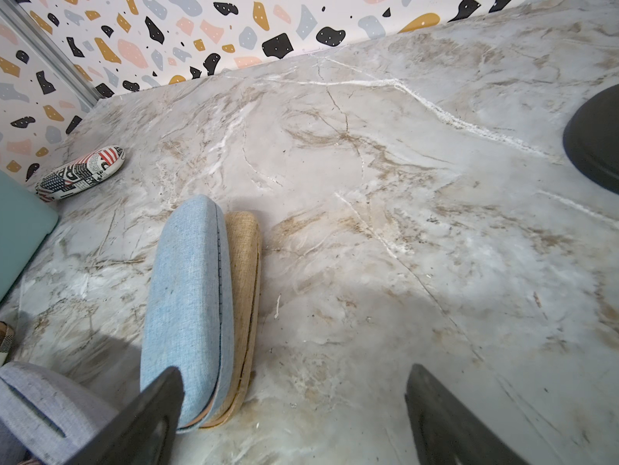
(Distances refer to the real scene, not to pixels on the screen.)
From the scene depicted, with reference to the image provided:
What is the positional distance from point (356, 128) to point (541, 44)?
0.677ft

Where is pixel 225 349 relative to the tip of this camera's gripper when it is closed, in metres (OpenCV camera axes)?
(-0.046, 0.015, 0.058)

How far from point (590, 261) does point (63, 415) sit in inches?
13.47

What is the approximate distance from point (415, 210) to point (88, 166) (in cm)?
45.0

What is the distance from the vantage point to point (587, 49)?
0.880 ft

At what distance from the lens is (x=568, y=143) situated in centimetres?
21.8

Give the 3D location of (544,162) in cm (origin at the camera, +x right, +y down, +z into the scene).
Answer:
(18.8, -5.3, 22.0)

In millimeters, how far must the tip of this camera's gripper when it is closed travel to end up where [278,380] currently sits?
105

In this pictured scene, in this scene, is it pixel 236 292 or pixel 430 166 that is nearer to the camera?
pixel 236 292

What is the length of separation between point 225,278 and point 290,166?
0.523 feet

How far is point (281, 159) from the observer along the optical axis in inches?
12.19

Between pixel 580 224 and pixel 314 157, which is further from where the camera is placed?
pixel 314 157

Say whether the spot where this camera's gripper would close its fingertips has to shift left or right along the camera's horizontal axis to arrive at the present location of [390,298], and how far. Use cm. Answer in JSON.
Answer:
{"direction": "right", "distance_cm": 6.4}

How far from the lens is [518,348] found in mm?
163

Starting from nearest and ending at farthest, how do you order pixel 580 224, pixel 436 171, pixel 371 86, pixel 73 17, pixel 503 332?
1. pixel 503 332
2. pixel 580 224
3. pixel 436 171
4. pixel 371 86
5. pixel 73 17

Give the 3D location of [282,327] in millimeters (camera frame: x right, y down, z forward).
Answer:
(-22, 70, 205)

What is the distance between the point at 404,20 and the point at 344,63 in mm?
120

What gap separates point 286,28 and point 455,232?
43.1cm

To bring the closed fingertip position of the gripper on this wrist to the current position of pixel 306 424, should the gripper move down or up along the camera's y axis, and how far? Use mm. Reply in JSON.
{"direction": "down", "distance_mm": 65}

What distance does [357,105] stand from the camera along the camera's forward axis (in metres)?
0.323

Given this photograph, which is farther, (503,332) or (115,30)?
(115,30)

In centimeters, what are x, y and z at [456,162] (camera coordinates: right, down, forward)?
(13.2, -5.9, 24.2)

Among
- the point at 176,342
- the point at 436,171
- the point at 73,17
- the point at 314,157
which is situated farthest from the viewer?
the point at 73,17

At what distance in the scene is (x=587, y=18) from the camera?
0.290 metres

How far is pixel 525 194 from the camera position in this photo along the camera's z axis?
211 millimetres

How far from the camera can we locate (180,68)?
540 mm

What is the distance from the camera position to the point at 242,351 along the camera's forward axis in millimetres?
182
